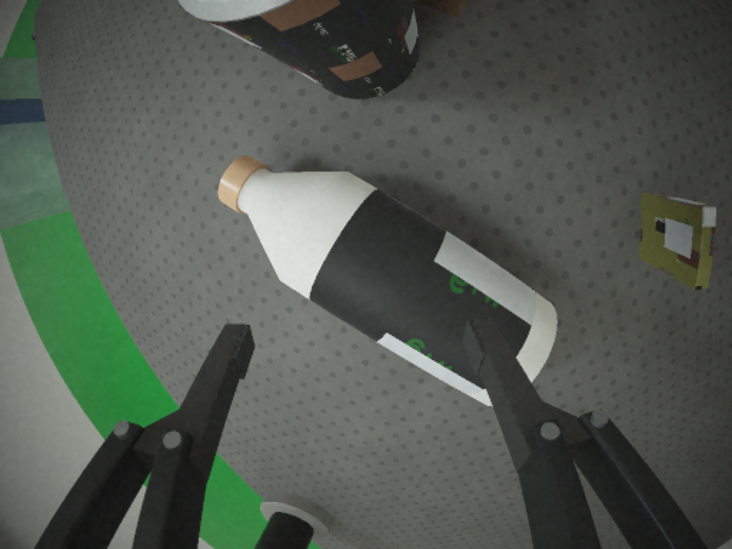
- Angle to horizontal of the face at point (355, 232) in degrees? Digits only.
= 32
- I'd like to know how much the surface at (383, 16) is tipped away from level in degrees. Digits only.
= 90
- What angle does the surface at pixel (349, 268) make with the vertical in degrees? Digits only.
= 82
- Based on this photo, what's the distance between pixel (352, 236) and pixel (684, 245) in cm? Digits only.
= 16.7
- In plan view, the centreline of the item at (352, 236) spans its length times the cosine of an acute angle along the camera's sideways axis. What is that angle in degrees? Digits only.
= 29
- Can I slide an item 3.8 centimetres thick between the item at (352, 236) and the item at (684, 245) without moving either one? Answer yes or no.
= Yes.
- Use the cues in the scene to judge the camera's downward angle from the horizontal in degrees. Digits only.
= 68
